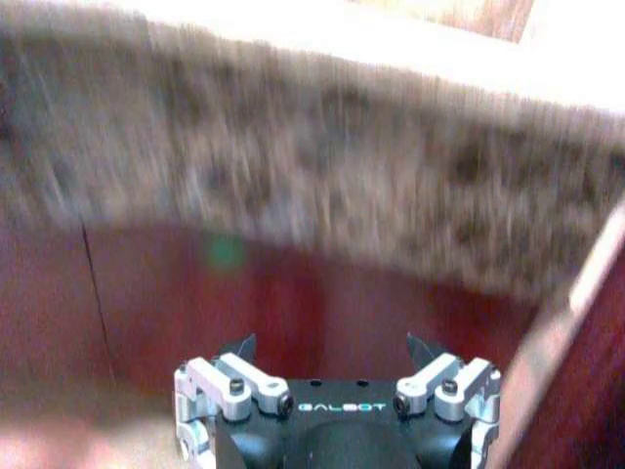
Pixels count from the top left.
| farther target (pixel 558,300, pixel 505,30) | pixel 505,30 |
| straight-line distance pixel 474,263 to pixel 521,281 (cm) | 7.5 |
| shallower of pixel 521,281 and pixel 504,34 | pixel 521,281 |
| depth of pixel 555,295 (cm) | 43.6 |
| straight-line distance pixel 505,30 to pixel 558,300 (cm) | 43.7 |
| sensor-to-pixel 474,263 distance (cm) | 42.2 |
